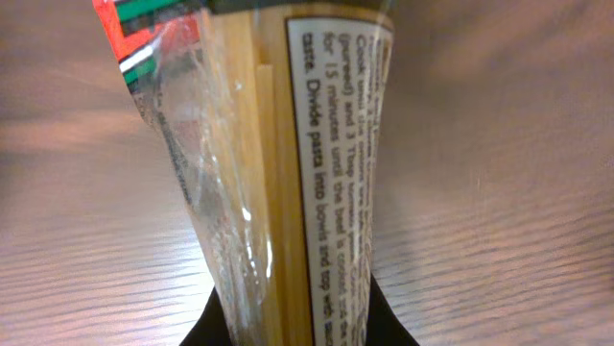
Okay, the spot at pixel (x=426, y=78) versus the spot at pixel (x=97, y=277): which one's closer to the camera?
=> the spot at pixel (x=426, y=78)
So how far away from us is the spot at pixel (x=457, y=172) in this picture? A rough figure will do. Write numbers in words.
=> one hundred fifty-two millimetres
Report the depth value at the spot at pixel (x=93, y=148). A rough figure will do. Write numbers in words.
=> one hundred sixty-four millimetres
